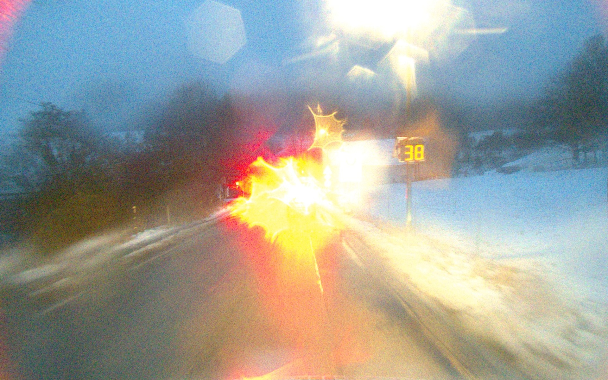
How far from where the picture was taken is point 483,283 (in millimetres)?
8288

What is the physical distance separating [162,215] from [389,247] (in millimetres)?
17521

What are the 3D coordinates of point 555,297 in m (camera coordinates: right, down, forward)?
(3.56, 1.53, 7.39)

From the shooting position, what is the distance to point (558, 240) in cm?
1492

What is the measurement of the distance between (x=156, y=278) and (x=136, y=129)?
2177 cm

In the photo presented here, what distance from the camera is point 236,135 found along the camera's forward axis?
159 ft

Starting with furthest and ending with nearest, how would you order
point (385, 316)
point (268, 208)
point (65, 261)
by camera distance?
point (268, 208)
point (65, 261)
point (385, 316)

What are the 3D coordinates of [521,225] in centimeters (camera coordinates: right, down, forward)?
(807, 139, 1941)

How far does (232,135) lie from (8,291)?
38553 mm

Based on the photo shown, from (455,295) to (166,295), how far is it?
433cm

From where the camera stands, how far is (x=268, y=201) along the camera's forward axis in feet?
84.8

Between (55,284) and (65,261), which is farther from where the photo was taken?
(65,261)

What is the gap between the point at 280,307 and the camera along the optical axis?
689cm

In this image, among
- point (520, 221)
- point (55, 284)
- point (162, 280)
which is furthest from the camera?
point (520, 221)

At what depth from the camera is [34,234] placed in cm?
1360

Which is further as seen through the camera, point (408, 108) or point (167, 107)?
point (167, 107)

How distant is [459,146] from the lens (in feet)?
40.2

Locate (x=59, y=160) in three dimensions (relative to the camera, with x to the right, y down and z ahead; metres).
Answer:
(-7.27, -0.73, 14.90)

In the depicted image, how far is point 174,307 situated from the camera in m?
7.00

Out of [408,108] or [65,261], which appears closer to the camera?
[408,108]

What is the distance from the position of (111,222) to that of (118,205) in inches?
129

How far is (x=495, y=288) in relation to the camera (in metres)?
7.75

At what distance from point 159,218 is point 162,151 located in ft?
12.1
